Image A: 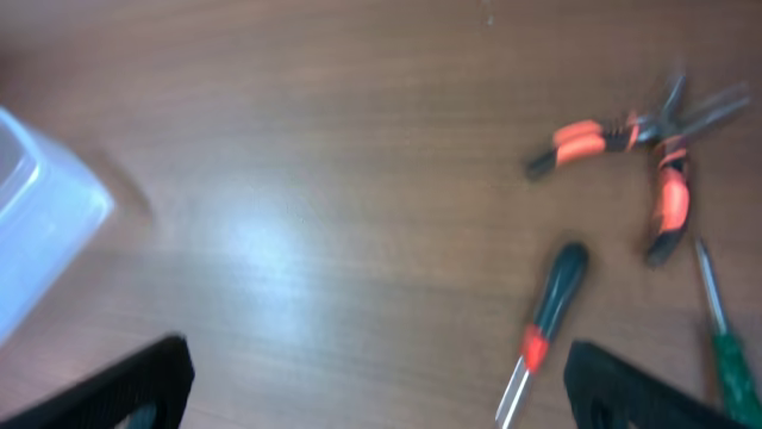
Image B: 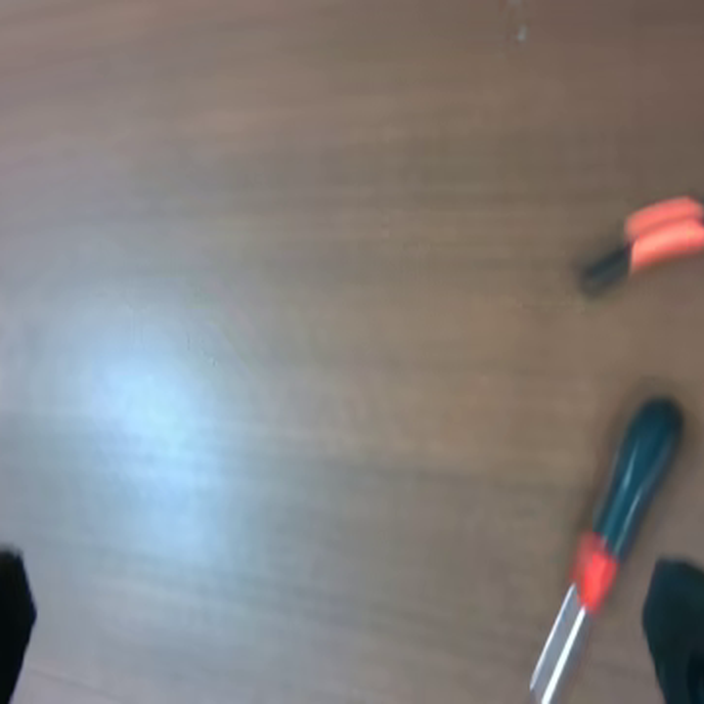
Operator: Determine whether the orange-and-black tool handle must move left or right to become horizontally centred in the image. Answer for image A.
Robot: Left
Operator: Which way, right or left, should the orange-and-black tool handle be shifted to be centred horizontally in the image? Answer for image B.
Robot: Left
